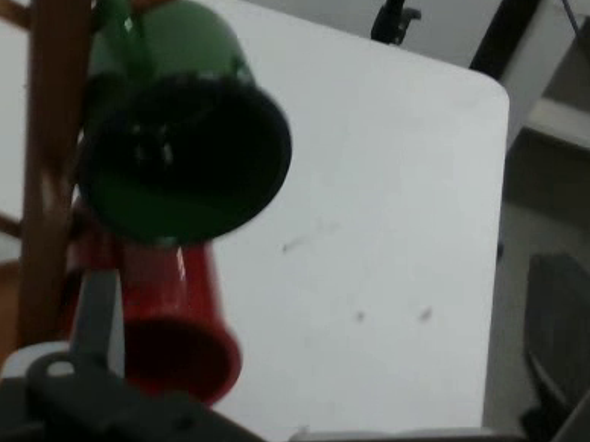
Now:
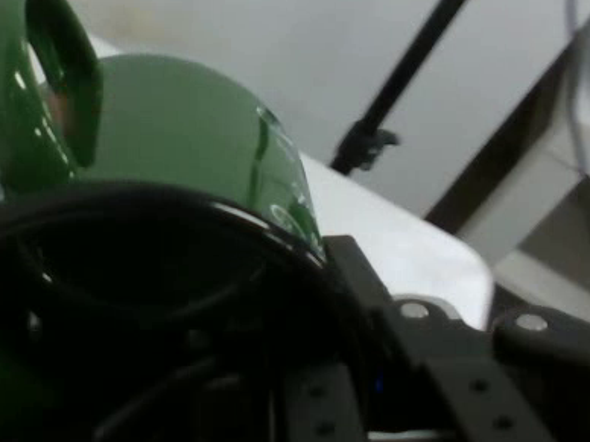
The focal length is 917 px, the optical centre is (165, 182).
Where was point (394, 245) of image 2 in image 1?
[427, 84]
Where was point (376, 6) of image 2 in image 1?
out of view
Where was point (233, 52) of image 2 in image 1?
out of view
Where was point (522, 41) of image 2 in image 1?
out of view
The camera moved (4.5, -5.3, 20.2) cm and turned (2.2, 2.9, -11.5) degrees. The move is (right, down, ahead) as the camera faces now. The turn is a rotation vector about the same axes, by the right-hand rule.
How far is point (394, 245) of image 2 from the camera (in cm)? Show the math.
Same point in image 1: (427, 84)
Lens distortion: small
With the camera's turn undone = (427, 84) rotated by (-2.2, -2.9, 11.5) degrees = (388, 169)
Shift in y = 169 - 245 = -76 px
Pixels from centre = 169 - 182 = -13 px
Depth = (focal length · move down - pixels from centre · move ahead) / shift = (917 · (-5.3) - (-13) · 20.2) / (-76) = (-4860.1 - (-262.6)) / (-76) = -4597.5 / (-76) = 60.5 cm
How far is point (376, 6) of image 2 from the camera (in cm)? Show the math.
Same point in image 1: out of view, so can't triangulate
Depth by eye ≈ 100.2 cm
